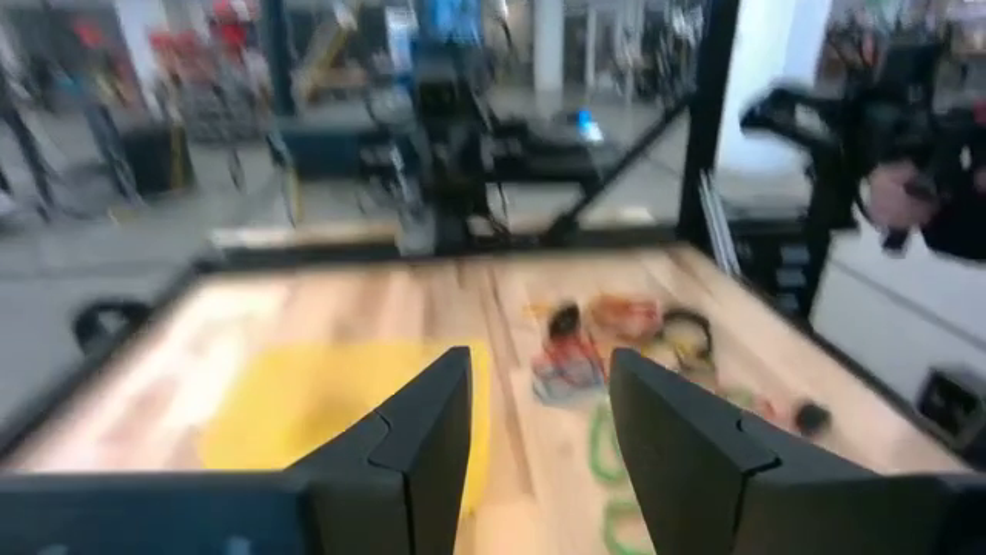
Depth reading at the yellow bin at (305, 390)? 369 mm.
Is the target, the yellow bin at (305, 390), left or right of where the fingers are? Left.
